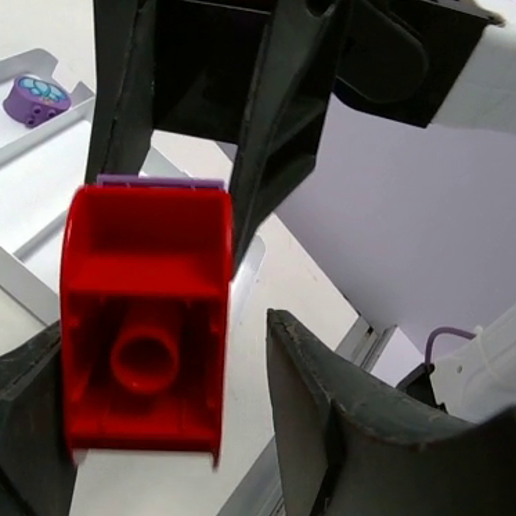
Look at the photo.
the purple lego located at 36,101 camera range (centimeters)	56
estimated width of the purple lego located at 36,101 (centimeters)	5
